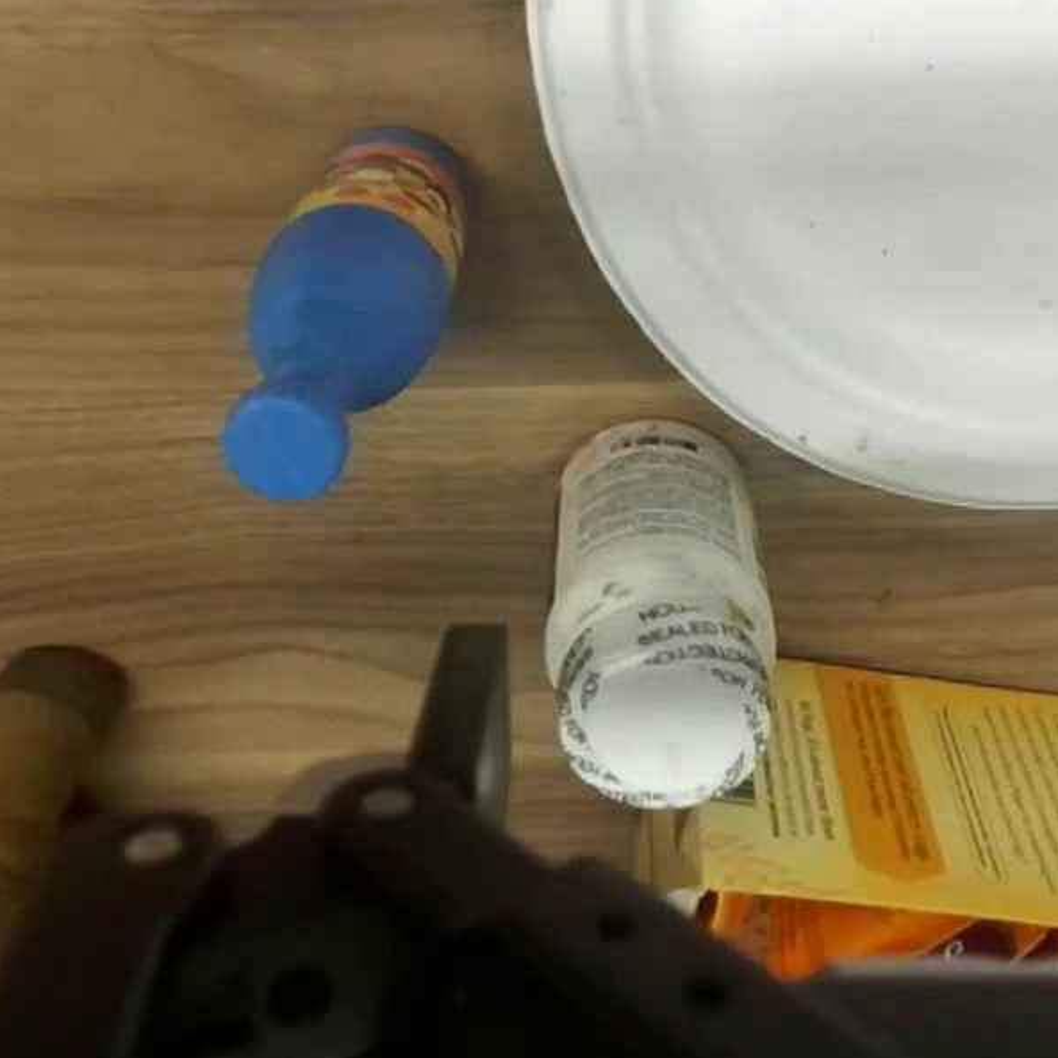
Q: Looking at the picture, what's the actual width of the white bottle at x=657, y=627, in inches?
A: 1.7 inches
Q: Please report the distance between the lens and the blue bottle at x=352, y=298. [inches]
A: 8.0 inches
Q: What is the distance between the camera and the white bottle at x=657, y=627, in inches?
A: 9.3 inches
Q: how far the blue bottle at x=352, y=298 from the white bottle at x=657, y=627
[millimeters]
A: 80 millimeters
